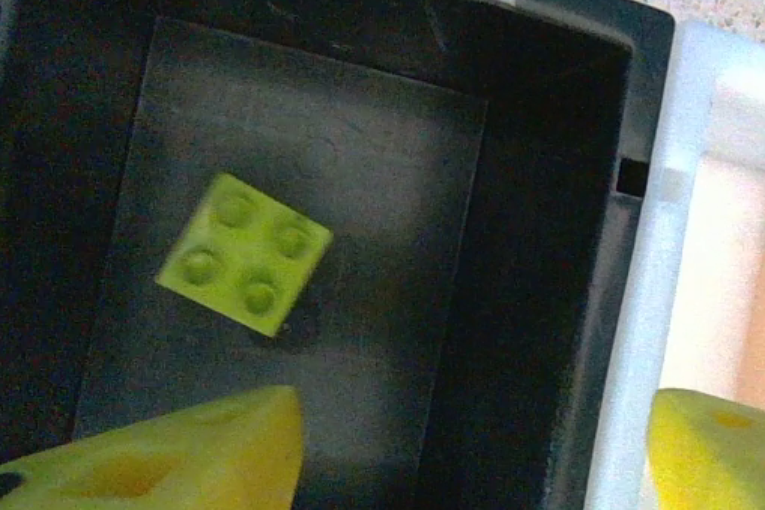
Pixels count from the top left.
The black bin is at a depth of 6 in.
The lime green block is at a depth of 6 in.
